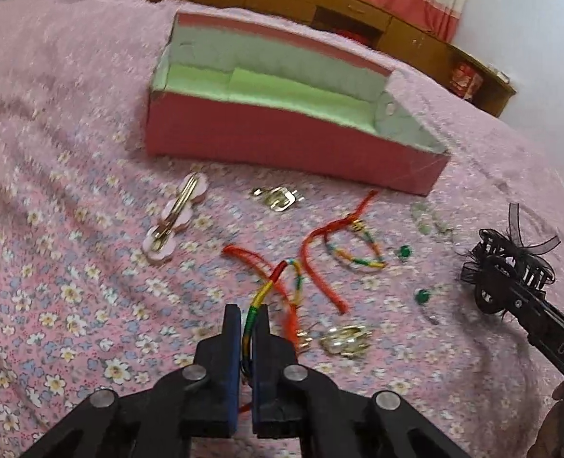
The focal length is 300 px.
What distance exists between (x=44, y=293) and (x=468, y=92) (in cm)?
249.2

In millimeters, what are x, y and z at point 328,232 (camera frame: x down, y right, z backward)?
(2, 31, -196)

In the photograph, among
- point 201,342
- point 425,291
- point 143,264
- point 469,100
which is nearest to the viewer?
point 201,342

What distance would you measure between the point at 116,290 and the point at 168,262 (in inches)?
1.24

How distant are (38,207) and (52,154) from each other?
0.173 feet

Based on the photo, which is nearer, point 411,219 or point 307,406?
point 307,406

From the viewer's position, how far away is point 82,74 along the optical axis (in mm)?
249

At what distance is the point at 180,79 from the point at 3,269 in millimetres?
263

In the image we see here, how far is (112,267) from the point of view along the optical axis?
131mm

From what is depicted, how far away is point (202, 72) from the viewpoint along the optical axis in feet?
0.951

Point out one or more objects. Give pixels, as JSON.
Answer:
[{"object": "multicoloured braided cord bracelet", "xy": [269, 285]}]

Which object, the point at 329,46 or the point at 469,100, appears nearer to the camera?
the point at 329,46

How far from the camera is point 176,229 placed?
0.522 feet

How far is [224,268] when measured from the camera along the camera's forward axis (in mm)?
154

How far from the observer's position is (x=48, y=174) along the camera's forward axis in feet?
0.474

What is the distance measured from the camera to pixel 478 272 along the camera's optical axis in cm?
17.9

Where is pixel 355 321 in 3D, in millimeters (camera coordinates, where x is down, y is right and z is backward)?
(51, 42, -156)

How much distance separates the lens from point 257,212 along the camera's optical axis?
0.189m
